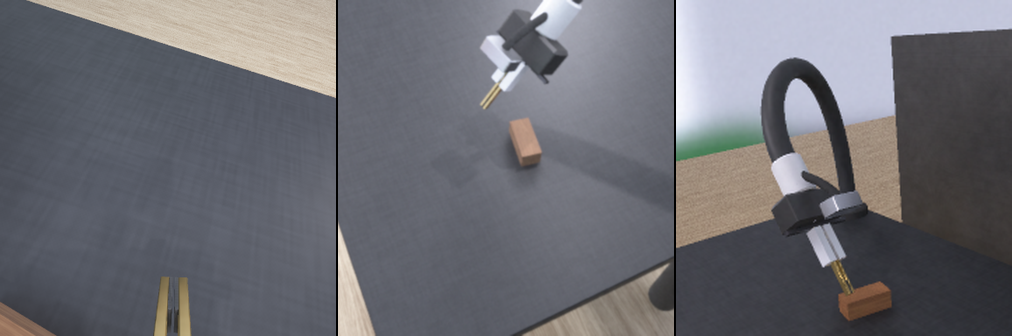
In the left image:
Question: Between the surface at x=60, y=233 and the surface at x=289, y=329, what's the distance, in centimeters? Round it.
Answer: Somewhere around 18 cm.

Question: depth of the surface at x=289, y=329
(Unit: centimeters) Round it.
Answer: I'd estimate 17 cm.

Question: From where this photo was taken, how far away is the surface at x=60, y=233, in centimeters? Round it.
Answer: Its depth is about 18 cm.

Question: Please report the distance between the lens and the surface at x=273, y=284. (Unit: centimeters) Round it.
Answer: The camera is 18 cm from the surface at x=273, y=284.

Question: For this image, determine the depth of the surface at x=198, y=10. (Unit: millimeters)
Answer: It's roughly 1808 mm from the lens.

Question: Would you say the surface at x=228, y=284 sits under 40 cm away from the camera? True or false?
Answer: True

